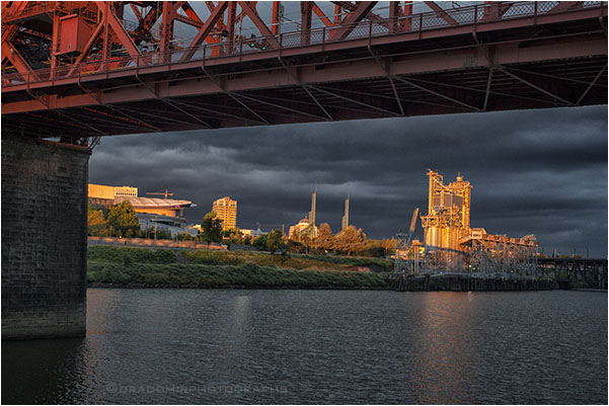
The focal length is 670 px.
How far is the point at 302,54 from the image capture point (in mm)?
29562

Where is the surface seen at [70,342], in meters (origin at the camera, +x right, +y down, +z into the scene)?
(-15.63, 9.33, 44.69)

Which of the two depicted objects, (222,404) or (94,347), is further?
(94,347)

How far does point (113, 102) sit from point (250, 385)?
690 inches

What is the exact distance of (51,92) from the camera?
39375 mm

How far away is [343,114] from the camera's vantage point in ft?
122

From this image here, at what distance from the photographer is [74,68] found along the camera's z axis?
37500mm

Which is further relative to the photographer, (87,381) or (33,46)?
(33,46)

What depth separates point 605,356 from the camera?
184ft

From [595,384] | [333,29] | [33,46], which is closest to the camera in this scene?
[333,29]

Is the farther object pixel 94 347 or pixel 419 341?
pixel 419 341

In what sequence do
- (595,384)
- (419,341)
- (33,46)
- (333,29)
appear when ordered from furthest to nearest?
(419,341) → (33,46) → (595,384) → (333,29)

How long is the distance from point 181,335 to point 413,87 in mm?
31232

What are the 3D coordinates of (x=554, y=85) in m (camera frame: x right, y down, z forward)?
(11.05, -5.19, 29.55)

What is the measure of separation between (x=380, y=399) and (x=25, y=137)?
28.2 meters

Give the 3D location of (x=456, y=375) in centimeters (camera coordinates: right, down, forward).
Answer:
(986, 1117, 4341)

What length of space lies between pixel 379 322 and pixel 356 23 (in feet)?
169

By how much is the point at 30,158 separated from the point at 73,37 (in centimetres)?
854

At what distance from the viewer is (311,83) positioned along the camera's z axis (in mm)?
31094

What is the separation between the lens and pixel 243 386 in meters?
36.6

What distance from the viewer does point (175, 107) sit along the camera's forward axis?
3747 centimetres

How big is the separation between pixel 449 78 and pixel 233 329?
37105 millimetres

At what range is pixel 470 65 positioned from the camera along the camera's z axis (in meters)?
27.2
